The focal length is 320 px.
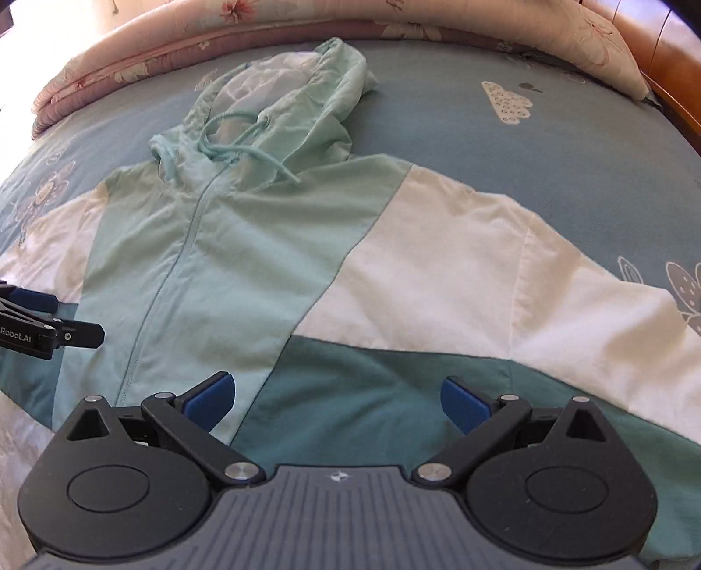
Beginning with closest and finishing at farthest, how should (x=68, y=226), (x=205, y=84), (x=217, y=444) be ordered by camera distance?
1. (x=217, y=444)
2. (x=68, y=226)
3. (x=205, y=84)

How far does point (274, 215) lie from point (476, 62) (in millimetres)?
500

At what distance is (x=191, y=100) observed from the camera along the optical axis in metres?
0.428

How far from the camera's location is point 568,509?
0.037 meters

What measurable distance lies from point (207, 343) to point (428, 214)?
0.580 ft

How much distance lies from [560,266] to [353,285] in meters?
0.146

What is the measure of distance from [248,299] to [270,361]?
0.046 meters

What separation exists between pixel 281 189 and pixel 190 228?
82 mm

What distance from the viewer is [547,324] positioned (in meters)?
0.170

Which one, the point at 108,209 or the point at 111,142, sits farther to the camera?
the point at 111,142

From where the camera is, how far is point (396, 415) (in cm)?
15.7

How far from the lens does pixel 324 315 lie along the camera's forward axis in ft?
0.621

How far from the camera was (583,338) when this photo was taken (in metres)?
0.153

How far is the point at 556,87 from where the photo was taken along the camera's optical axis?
1.246ft

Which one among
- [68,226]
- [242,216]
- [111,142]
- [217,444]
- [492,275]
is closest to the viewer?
[217,444]

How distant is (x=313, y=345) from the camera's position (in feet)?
0.589

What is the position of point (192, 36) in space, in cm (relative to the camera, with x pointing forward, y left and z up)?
(52.8, 35.0, 62.8)

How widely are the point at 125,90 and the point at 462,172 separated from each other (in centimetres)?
87.3

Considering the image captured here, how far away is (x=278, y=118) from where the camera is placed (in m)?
0.269

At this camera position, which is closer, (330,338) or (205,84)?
(330,338)

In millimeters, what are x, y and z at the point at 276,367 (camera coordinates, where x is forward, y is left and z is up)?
(177, 35, -37)

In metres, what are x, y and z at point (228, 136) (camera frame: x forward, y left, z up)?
(0.305, 0.119, 0.175)

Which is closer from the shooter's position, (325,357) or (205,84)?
(325,357)
